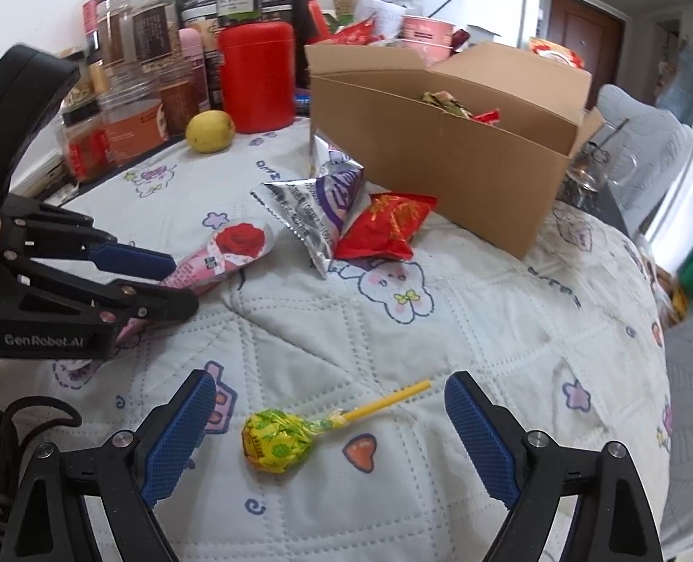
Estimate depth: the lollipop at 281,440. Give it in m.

About 0.103 m

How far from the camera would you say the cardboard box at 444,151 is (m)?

About 0.202 m

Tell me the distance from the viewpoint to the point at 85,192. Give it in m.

About 0.258 m

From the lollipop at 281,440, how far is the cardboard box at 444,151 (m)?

About 0.203 m

